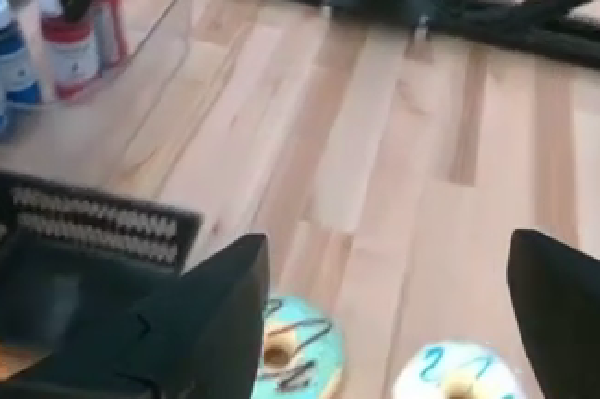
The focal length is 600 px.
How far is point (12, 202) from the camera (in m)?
0.413
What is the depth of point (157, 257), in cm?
42.0
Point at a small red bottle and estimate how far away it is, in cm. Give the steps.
Position in the image: (69, 36)
Edges: (41, 34), (92, 29)
Size in the image = √((92 - 41)² + (34 - 29)²) = 51 px
True size ≈ 3.7 cm
Distance from the camera = focal length · true size / size in the image = 600 · 3.7 / 51 = 43.5 cm
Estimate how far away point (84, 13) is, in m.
0.423
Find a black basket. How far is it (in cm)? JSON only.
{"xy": [48, 253], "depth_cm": 42.3}
